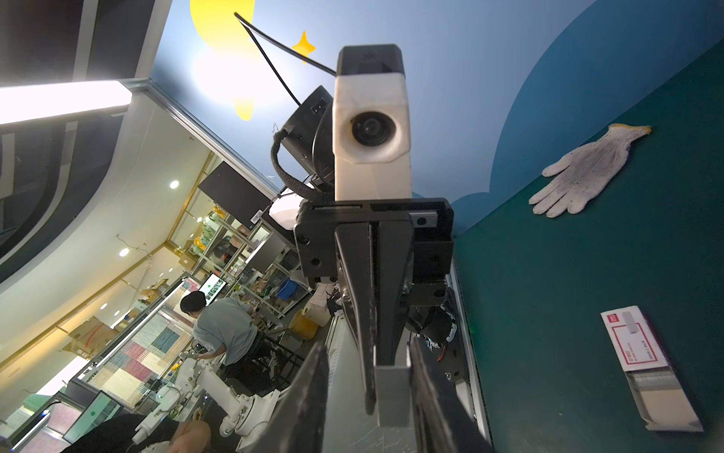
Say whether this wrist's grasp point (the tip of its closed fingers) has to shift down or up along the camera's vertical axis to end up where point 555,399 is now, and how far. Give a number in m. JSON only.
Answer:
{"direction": "down", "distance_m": 0.183}

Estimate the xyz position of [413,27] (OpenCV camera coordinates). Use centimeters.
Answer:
(11.0, -38.2, 57.8)

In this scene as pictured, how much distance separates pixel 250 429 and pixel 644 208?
3.769 feet

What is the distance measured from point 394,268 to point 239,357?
114.46 inches

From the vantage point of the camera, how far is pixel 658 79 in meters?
0.54

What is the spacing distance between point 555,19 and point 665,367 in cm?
59.5

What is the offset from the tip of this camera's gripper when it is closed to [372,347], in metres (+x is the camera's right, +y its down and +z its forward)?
(0.005, 0.006, 0.015)

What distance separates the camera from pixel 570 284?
404mm

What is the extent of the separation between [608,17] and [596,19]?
0.067 feet

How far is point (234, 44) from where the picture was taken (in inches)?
25.71

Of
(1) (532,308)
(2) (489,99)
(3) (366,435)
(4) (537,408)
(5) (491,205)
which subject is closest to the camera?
(4) (537,408)

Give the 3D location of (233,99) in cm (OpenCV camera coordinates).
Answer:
(-37.0, -28.6, 71.8)

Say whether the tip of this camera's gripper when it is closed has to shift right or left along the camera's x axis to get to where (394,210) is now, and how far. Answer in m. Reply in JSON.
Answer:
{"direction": "right", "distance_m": 0.020}

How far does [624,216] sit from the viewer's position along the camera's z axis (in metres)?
0.41

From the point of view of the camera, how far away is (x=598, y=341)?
1.088ft

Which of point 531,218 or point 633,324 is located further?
point 531,218

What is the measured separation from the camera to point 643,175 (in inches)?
16.53

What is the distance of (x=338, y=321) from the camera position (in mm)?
982

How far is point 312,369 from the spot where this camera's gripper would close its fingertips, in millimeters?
24

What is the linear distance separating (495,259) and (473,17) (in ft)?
1.63

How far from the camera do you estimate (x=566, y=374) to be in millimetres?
336

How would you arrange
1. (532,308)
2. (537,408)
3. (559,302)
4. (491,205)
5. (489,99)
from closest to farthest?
(537,408) → (559,302) → (532,308) → (489,99) → (491,205)

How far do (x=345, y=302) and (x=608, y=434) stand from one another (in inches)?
14.04

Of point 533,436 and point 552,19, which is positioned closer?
point 533,436

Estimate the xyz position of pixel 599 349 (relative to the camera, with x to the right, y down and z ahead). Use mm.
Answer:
(301, 172, 326)

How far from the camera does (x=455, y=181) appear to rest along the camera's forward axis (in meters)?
0.72

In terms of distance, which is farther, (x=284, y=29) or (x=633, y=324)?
(x=284, y=29)
